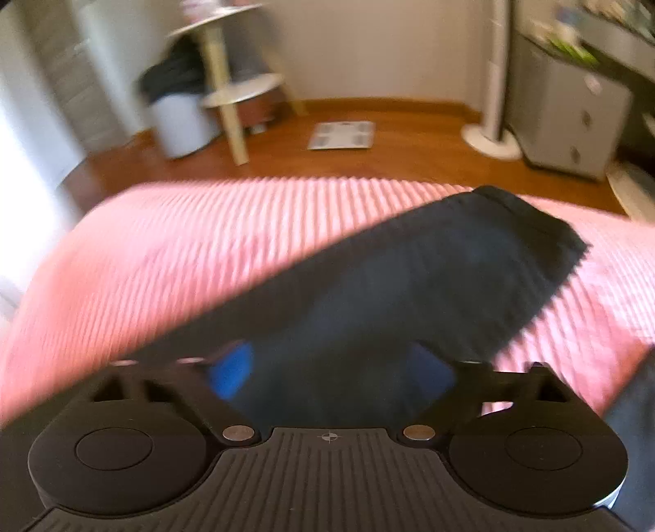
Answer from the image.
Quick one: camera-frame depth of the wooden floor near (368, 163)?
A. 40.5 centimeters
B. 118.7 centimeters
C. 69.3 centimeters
B
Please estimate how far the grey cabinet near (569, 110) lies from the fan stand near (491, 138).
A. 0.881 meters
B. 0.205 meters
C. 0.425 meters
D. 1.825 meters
C
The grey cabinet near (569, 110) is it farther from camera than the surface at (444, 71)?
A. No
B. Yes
A
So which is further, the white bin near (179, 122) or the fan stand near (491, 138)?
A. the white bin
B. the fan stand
A
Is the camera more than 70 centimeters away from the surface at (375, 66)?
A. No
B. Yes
B
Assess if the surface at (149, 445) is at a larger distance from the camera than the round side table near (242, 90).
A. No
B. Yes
A
